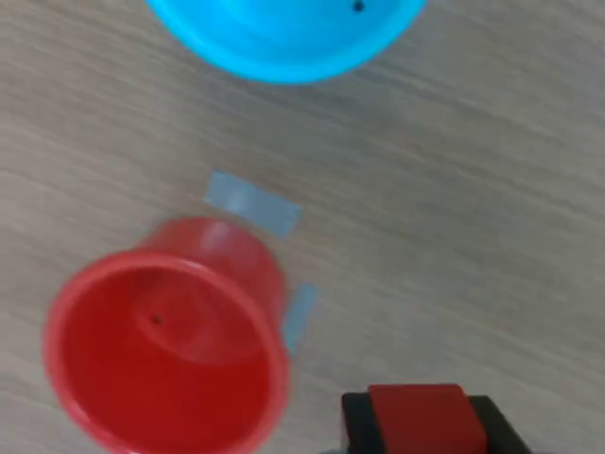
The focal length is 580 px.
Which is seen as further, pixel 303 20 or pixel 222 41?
pixel 303 20

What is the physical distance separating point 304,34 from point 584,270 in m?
0.166

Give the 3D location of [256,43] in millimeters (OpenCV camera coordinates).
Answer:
(-18, -72, 226)

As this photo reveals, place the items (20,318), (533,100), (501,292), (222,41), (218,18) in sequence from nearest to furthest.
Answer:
(222,41), (218,18), (533,100), (501,292), (20,318)

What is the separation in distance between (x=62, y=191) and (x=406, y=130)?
6.54 inches

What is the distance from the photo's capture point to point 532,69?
0.803 feet

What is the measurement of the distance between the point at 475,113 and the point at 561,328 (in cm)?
11.3

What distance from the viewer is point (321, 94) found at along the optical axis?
0.840ft

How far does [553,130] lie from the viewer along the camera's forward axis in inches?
9.91

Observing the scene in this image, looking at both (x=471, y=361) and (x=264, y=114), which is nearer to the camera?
(x=264, y=114)

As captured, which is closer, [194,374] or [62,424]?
[194,374]

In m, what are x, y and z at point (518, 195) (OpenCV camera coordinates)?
(0.098, -0.015, 0.262)

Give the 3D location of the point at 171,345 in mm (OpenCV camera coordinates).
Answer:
(-67, 60, 297)

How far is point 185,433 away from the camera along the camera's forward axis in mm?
248

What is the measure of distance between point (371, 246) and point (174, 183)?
0.324 feet

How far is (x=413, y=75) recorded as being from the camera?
0.819 ft

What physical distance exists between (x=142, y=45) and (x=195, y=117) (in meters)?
0.038

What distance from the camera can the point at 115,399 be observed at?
0.252 meters

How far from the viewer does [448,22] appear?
24.2cm

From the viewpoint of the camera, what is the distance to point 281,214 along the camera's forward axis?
0.904ft

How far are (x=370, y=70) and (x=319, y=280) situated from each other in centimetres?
10.2

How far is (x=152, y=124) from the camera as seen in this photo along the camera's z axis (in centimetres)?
26.8

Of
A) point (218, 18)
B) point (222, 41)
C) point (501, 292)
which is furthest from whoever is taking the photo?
point (501, 292)
